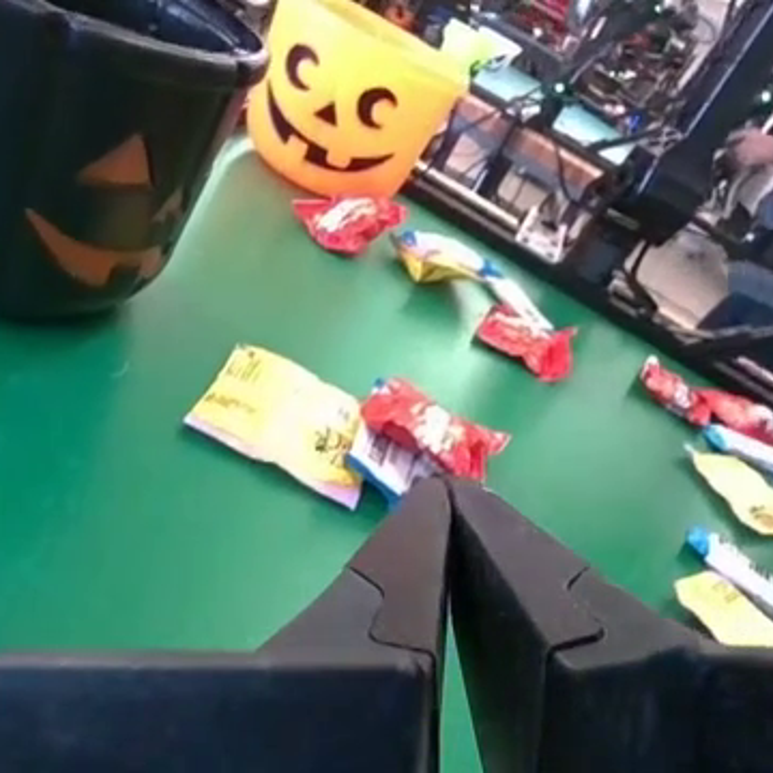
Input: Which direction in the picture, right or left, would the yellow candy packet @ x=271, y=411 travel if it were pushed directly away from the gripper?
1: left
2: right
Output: 1
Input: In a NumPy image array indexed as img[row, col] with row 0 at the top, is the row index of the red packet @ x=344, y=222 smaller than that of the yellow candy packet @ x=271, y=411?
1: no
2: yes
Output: 2
